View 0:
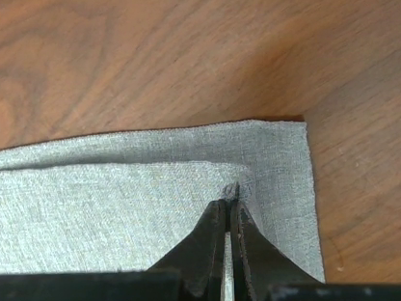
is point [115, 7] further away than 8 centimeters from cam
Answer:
Yes.
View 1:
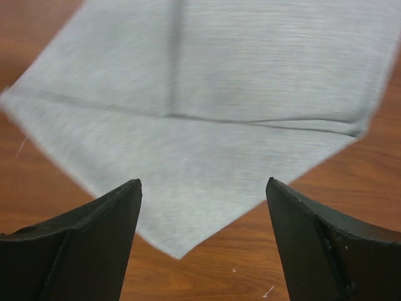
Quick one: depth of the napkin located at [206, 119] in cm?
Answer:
23.2 centimeters.
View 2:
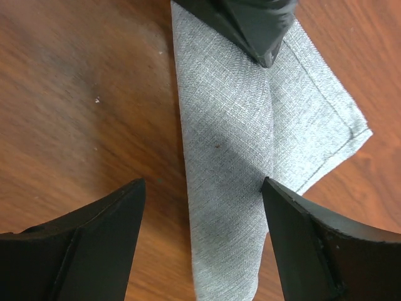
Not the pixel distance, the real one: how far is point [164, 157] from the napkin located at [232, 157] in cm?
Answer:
I get 4.6 centimeters.
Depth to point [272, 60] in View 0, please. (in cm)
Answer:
About 16.9 centimeters.
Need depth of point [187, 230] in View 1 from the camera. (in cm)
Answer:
That's 27.9 centimeters.
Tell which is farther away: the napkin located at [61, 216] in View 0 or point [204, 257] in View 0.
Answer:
the napkin located at [61, 216] in View 0
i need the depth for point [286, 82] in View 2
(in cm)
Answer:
It's about 16.3 centimeters away.
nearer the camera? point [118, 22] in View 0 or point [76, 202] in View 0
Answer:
I'd say point [118, 22] in View 0.
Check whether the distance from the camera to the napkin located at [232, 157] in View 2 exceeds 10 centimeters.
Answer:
Yes.
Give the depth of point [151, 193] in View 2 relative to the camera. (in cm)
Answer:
It's roughly 17.4 centimeters from the lens.
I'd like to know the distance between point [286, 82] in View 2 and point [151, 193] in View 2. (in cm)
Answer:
Roughly 11.9 centimeters in a straight line.
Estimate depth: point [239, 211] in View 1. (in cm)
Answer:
Roughly 27.0 centimeters.
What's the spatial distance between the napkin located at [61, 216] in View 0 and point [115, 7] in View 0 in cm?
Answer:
11.8 centimeters
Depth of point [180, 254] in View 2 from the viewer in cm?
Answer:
The camera is 19.9 centimeters from point [180, 254] in View 2.
